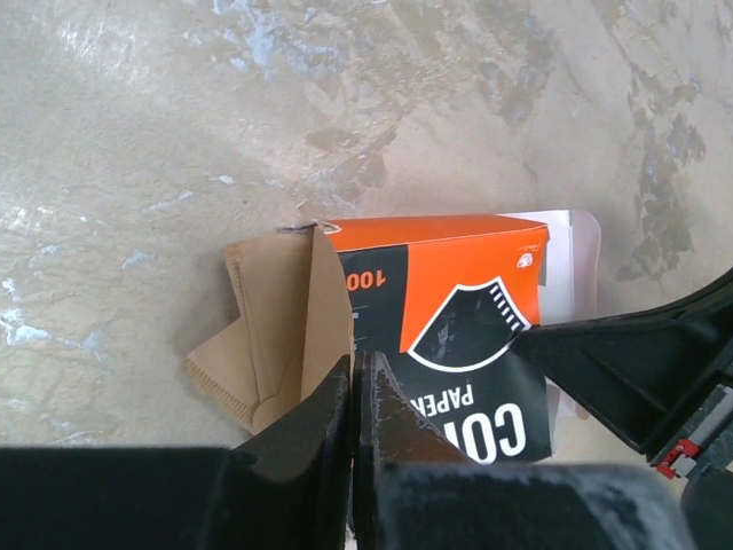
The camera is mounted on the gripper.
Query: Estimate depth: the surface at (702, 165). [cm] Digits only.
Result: 43.2
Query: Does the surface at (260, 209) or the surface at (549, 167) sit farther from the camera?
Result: surface at (549, 167)
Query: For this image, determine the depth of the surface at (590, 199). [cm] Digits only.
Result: 35.5
